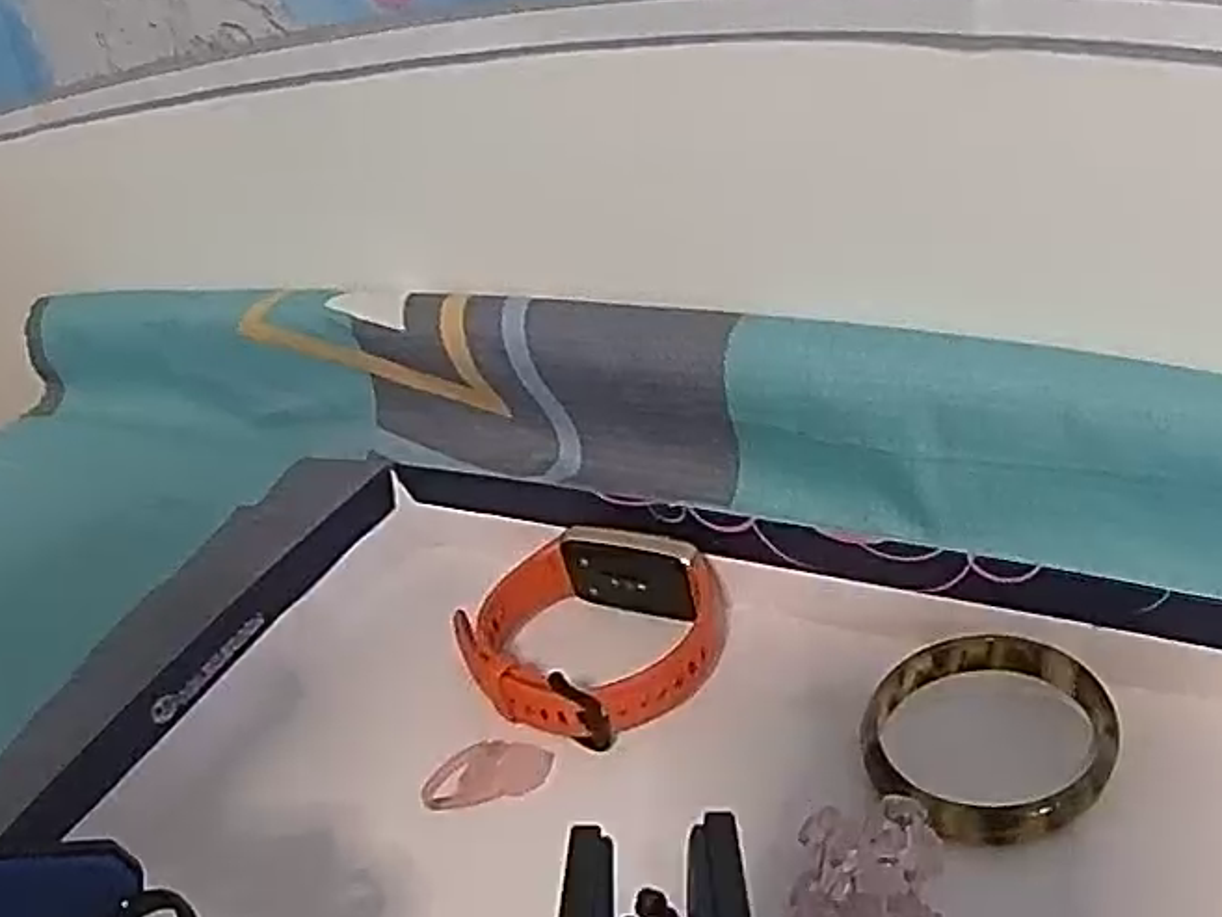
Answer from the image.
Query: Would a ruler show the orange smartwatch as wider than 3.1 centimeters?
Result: yes
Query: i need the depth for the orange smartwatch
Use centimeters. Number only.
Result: 31.8
